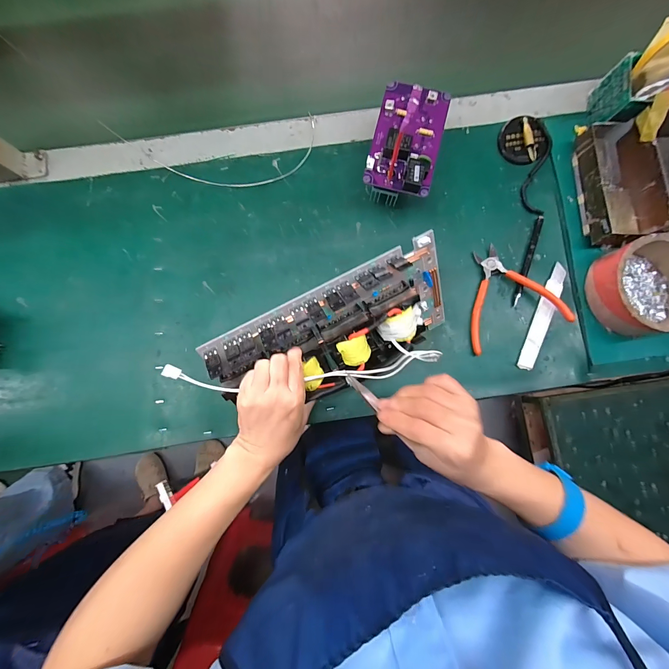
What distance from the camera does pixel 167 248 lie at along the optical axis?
1.448 feet

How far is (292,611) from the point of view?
0.182 m

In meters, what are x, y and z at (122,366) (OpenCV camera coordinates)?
(-0.292, 0.045, 0.427)

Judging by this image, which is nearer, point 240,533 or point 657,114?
point 657,114

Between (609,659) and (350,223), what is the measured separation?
0.447 m

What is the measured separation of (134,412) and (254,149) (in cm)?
41.0

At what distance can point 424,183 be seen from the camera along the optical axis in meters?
0.385

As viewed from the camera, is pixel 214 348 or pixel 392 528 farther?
pixel 214 348

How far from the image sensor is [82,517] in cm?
101.8

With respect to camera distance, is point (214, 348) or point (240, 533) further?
point (240, 533)

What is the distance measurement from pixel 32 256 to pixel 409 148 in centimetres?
53.1

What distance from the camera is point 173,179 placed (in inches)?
17.62

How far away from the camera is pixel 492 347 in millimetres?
428

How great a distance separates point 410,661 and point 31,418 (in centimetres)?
51.9

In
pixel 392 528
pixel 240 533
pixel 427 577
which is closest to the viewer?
pixel 427 577

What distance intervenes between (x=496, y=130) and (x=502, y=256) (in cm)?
18.9

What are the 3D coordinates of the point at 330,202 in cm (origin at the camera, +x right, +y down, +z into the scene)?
(-0.6, -19.1, 44.9)

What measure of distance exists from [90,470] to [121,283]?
3.326 ft

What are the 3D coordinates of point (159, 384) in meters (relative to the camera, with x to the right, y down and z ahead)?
(-0.236, 0.067, 0.418)

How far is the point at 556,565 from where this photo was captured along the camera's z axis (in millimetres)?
190

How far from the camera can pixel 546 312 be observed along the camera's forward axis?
428mm

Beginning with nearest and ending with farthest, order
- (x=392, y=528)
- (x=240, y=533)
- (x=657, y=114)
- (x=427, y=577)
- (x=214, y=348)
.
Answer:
(x=427, y=577), (x=392, y=528), (x=214, y=348), (x=657, y=114), (x=240, y=533)

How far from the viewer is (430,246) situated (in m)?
0.360
